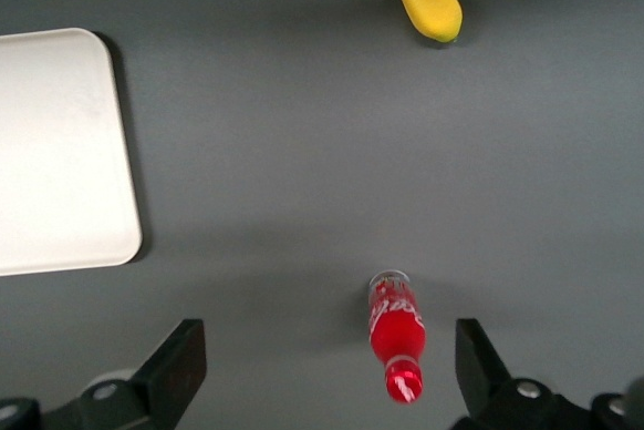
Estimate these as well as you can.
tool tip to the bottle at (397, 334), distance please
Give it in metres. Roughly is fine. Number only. 0.23
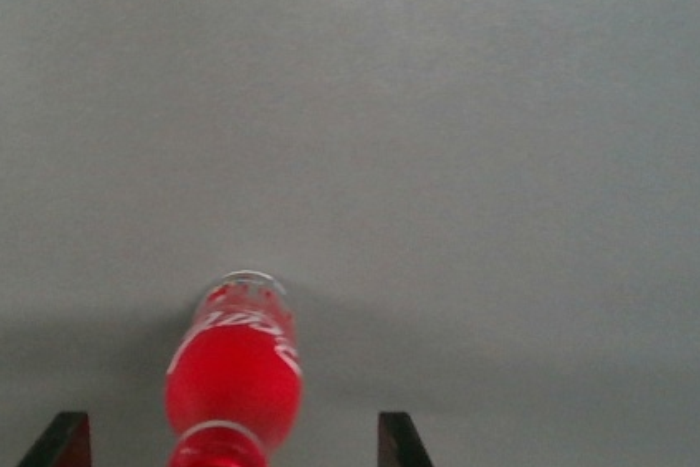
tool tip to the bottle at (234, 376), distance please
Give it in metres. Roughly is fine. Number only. 0.06
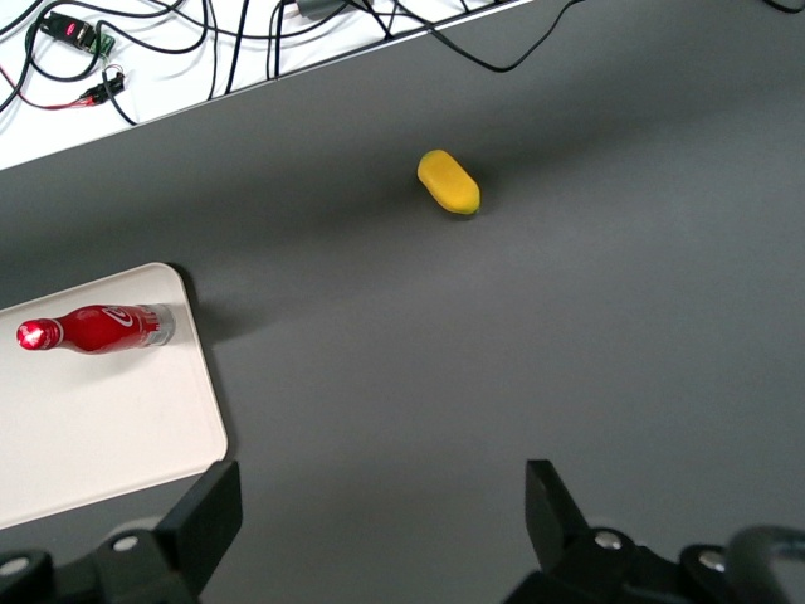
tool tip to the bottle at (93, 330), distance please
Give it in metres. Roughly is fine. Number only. 0.44
